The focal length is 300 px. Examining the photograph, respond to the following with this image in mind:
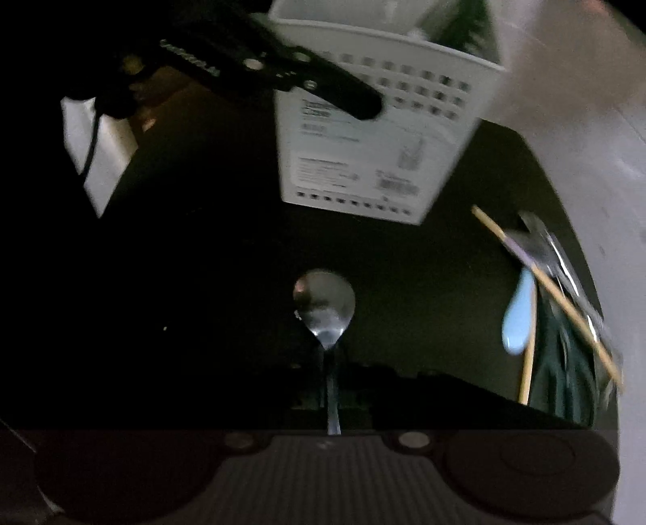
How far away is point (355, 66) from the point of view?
10.9 centimetres

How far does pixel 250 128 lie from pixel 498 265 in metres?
0.222

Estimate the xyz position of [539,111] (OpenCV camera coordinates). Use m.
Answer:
(0.279, -0.225, 0.279)

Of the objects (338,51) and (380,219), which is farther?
(380,219)

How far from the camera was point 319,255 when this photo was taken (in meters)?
0.177

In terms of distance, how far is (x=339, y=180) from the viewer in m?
0.174

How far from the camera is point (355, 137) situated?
0.149 meters

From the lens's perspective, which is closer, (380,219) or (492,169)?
(380,219)

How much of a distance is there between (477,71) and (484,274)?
0.443 ft

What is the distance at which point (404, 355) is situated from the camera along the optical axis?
157mm

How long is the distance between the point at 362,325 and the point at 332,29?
0.479ft

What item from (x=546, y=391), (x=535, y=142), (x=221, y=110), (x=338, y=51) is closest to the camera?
(x=338, y=51)

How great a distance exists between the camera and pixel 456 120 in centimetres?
12.8

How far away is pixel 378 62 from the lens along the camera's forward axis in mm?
106

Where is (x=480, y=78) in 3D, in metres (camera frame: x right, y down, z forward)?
(0.069, -0.092, 0.101)

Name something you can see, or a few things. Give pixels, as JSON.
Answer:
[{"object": "silver spoon", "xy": [325, 306]}]

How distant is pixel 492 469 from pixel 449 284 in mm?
149

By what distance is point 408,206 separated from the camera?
0.187 m
